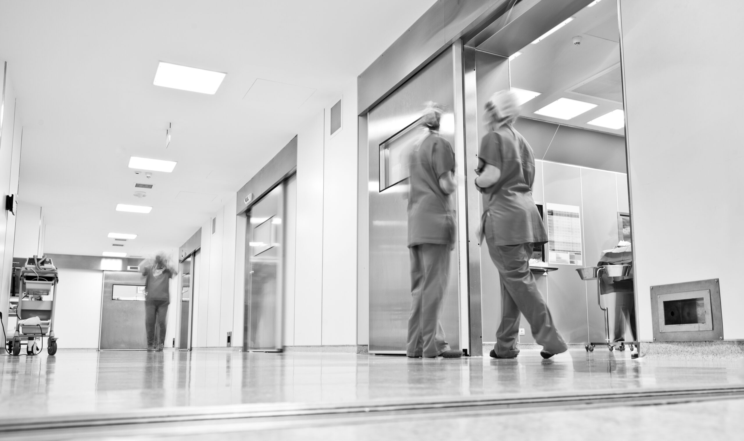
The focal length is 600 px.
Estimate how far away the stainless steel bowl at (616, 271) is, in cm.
538.7
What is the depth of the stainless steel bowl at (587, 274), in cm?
582.4
